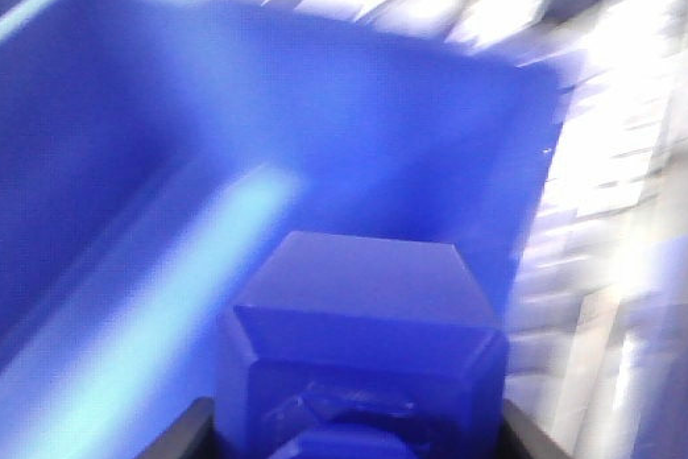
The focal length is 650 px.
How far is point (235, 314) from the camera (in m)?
0.107
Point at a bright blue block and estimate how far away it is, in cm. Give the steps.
Pixel: (372, 334)
Edges: (219, 400), (496, 424)
Size in pixels = sqrt((496 - 219)**2 + (424 - 400)**2) = 278 px
Actual size ~ 4.5 cm
Distance from the camera = focal length * actual size / size in pixels = 650 * 4.5 / 278 = 10.5 cm
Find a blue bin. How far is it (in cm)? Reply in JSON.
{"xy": [135, 143], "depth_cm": 48.3}
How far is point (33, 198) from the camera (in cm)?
42.1
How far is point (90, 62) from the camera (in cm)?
42.8
